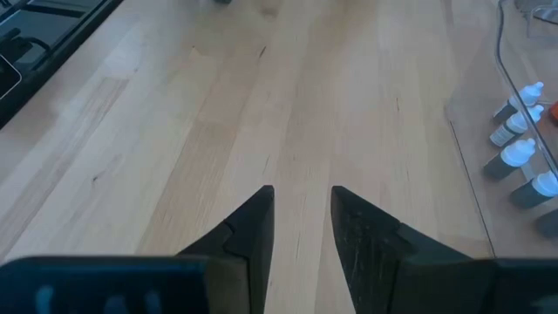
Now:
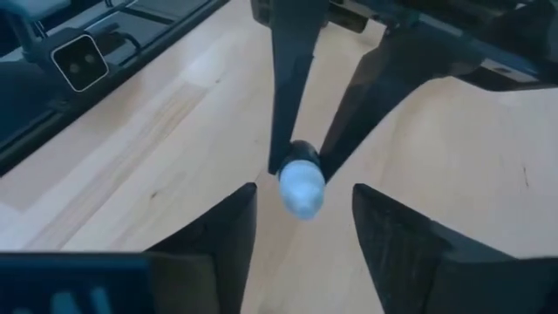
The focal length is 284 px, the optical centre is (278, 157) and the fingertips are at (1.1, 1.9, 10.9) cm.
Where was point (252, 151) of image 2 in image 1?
[176, 127]
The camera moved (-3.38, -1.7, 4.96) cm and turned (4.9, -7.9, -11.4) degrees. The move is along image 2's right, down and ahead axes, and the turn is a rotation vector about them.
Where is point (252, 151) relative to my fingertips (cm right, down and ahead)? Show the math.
Same point in image 1: (176, 127)
Lens distortion: small
With the camera's turn undone = (176, 127) rotated by (-4.9, 7.9, 11.4) degrees = (224, 137)
Shift in x = 224 - 252 = -28 px
Pixels from centre = 224 - 278 = -54 px
Depth = (focal length × move right - pixels from centre × move ahead) / shift = (284 × (-3.38) - (-54) × 4.96) / (-28) = (-959.92 - (-267.84)) / (-28) = -692.08 / (-28) = 24.7 cm
Right of the camera = (x - centre x) × depth / focal length = (252 - 278) × 24.7 / 284 = -2.3 cm
Down from the camera = (y - centre y) × depth / focal length = (151 - 157) × 24.7 / 284 = -0.5 cm
From the fingertips = (right, down, depth) - fingertips = (-2.3, -0.5, 24.7) - (1.1, 1.9, 10.9) = (-3.4, -2.4, 13.8) cm
Between the fingers? no
